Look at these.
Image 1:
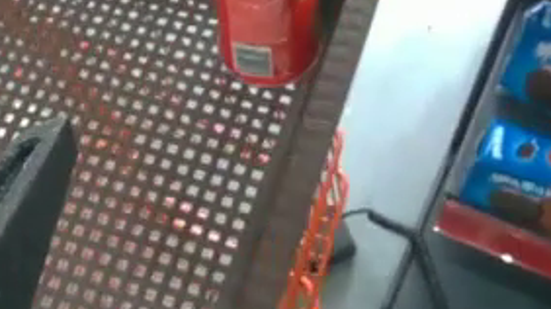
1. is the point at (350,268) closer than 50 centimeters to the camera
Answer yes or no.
No
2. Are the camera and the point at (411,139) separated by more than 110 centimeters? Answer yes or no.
Yes
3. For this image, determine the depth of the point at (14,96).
The camera is 42.7 centimeters from the point at (14,96).
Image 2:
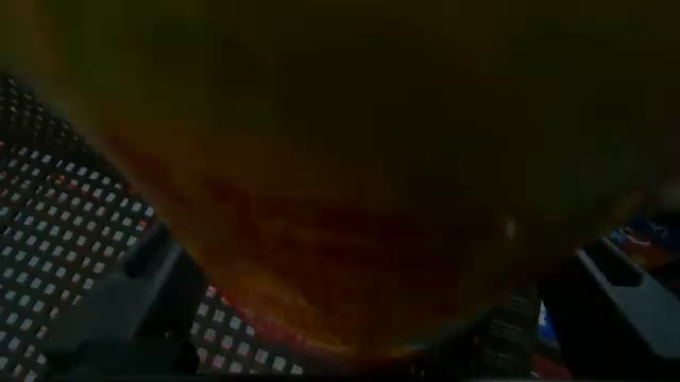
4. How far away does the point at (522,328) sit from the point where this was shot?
I'd estimate 13.2 centimeters.
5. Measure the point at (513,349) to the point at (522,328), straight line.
I'd say 0.9 centimeters.
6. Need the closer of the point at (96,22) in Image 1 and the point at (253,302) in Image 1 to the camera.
It's the point at (253,302) in Image 1.
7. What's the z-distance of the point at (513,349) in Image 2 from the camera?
Looks like 13.0 centimeters.
